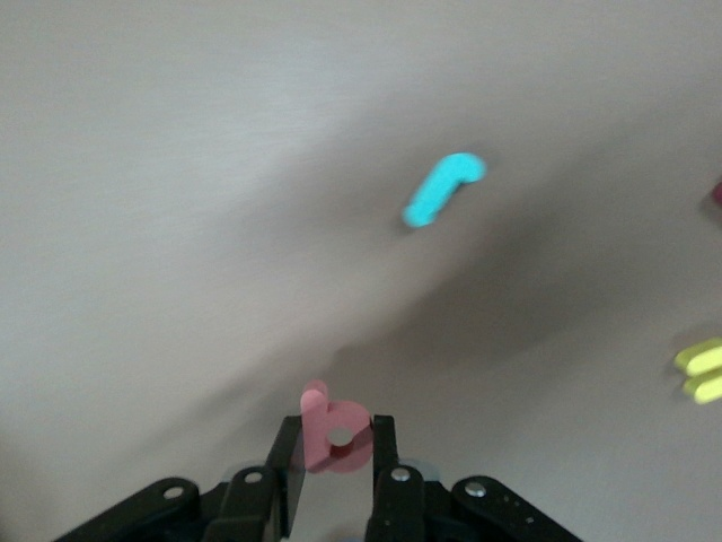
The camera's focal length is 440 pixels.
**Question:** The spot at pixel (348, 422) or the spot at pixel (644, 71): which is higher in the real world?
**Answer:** the spot at pixel (348, 422)

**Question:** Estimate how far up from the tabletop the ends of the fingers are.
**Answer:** about 1.1 inches

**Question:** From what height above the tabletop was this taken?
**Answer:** about 6.8 inches

